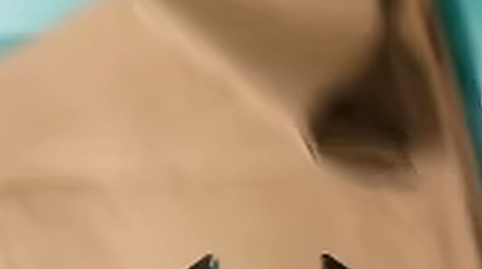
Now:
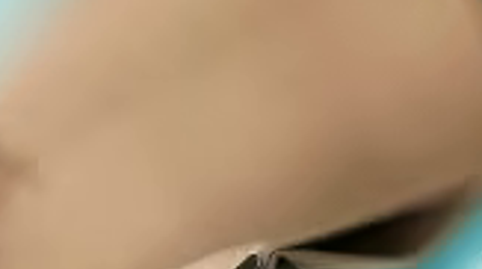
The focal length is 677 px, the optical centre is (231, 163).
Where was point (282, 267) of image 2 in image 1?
on the gripper
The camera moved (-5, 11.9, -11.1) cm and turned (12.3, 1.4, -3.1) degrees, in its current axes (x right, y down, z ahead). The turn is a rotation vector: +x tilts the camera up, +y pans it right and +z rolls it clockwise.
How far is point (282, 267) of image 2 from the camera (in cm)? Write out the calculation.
Same point in image 1: it moves with the camera, so can't triangulate
Estimated depth ≈ 14.9 cm
